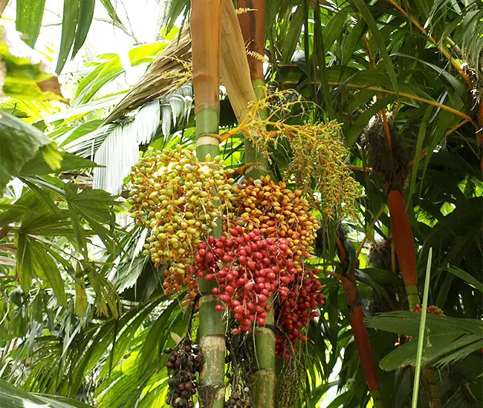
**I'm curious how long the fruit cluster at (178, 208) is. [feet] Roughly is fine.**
1

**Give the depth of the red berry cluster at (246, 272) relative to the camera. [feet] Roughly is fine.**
7

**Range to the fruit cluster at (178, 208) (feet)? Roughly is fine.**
7

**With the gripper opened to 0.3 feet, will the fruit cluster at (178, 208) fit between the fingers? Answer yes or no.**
No.

